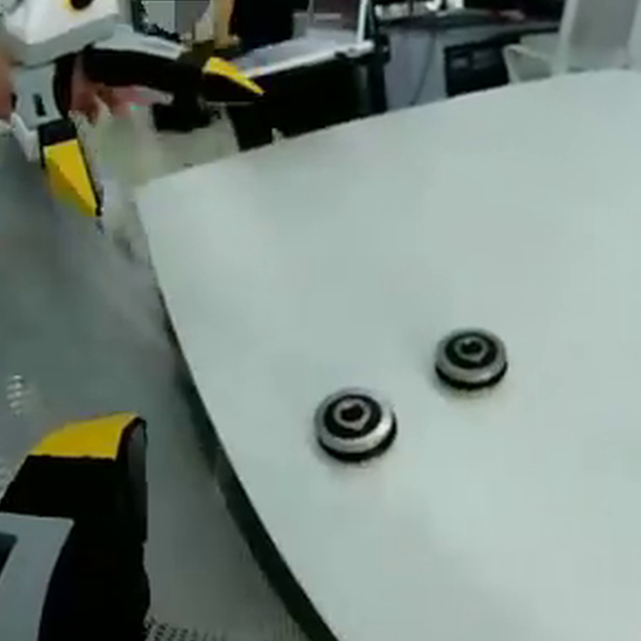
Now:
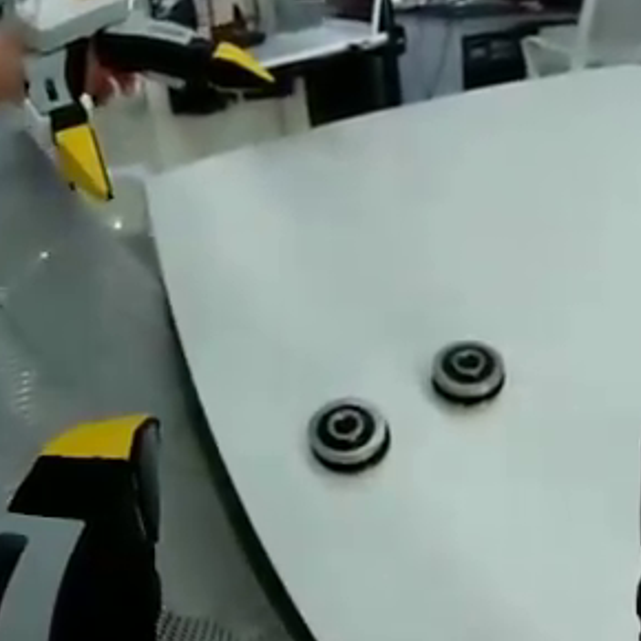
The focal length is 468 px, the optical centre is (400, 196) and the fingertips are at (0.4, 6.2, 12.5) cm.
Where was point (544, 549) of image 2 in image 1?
[557, 534]
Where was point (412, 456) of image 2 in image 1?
[418, 444]
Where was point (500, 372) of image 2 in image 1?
[503, 358]
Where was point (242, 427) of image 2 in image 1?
[245, 419]
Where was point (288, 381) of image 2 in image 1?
[290, 373]
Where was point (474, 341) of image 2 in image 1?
[476, 328]
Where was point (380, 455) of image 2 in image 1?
[387, 443]
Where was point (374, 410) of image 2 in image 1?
[380, 398]
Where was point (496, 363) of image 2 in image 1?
[498, 349]
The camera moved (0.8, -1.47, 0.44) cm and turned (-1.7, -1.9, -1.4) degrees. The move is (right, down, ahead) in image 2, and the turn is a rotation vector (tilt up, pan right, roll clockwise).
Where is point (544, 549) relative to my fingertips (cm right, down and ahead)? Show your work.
Match in image 1: (557, 534)
Lens distortion: too large to triangulate
Depth ≈ 16.8 cm
Right of the camera ≈ 6.9 cm
Down from the camera ≈ 16.7 cm
Offset = (right, down, depth) − fingertips = (6.9, 16.7, 16.8) − (0.4, 6.2, 12.5) = (6.5, 10.5, 4.3) cm
Between the fingers? no
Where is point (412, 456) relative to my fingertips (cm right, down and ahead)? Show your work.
Match in image 1: (418, 444)
Lens distortion: too large to triangulate
Depth ≈ 22.5 cm
Right of the camera ≈ 0.6 cm
Down from the camera ≈ 14.0 cm
Offset = (right, down, depth) − fingertips = (0.6, 14.0, 22.5) − (0.4, 6.2, 12.5) = (0.2, 7.8, 10.0) cm
Between the fingers? no
